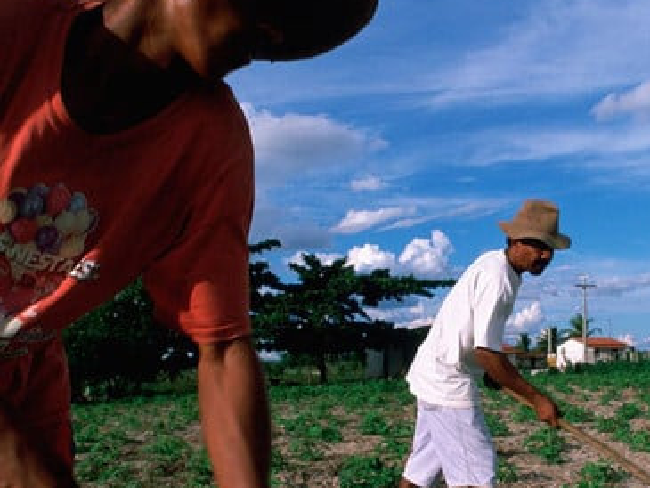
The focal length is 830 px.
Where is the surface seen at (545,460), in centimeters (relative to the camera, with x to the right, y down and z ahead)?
(218, 214, 792)

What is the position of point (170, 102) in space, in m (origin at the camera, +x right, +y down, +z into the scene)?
(-0.31, -0.29, 1.76)

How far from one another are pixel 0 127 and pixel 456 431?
10.7ft

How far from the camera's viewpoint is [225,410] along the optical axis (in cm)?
183

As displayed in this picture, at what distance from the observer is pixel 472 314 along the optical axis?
4397 mm

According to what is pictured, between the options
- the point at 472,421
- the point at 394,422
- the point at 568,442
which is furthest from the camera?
the point at 394,422

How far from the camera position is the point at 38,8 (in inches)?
64.4

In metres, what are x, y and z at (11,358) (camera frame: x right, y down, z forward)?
(-0.68, 0.25, 1.91)

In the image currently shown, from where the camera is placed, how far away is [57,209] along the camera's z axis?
5.71ft

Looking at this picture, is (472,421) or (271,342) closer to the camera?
(472,421)

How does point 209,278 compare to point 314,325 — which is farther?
point 314,325

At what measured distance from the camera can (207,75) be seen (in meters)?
1.66

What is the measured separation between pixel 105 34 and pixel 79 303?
58 centimetres

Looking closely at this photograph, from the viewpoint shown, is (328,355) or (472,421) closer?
(472,421)

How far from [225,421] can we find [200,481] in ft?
19.6

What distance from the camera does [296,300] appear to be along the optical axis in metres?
32.1

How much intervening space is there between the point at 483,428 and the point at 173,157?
10.2ft

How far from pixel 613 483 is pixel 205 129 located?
19.3 ft

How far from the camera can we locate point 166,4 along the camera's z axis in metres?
1.62

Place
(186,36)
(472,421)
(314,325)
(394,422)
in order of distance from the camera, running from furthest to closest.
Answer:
(314,325) > (394,422) > (472,421) > (186,36)

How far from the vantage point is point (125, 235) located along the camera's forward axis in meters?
1.81

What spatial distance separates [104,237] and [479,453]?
2957 millimetres

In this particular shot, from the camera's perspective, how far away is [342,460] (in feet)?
28.5
